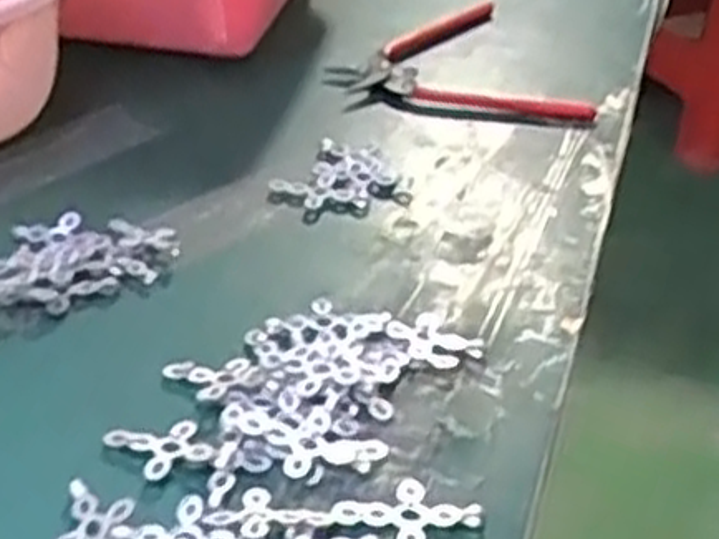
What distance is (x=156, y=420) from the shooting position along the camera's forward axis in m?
0.419

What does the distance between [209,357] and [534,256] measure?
0.155 metres

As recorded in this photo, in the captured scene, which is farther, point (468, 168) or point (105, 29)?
point (105, 29)

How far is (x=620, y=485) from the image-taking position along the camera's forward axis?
4.171 feet

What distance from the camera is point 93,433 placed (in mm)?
411

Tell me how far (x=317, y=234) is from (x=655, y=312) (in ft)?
4.274

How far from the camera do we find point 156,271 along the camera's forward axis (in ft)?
1.602

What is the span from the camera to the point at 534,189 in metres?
0.542

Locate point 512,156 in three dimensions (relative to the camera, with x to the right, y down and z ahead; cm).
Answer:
(7.7, -5.7, 56.9)

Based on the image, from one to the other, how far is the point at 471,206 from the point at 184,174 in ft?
0.460

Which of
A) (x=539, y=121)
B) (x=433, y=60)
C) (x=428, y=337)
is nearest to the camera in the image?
(x=428, y=337)

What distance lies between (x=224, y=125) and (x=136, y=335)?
163 mm

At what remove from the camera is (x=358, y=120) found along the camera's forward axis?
59.3 centimetres

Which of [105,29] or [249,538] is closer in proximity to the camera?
[249,538]

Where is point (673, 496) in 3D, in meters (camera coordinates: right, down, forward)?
(0.355, 0.257, 1.285)

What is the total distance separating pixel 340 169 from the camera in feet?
1.807

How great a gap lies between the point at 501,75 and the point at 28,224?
283 millimetres

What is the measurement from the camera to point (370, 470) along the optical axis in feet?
1.299

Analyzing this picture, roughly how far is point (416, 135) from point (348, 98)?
5.7 cm

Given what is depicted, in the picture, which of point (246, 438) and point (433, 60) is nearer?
point (246, 438)

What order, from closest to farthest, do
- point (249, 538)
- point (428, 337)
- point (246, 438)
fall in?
point (249, 538), point (246, 438), point (428, 337)

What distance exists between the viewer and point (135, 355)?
450 mm

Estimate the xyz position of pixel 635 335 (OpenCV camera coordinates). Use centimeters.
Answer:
(42.0, 10.1, 172.6)
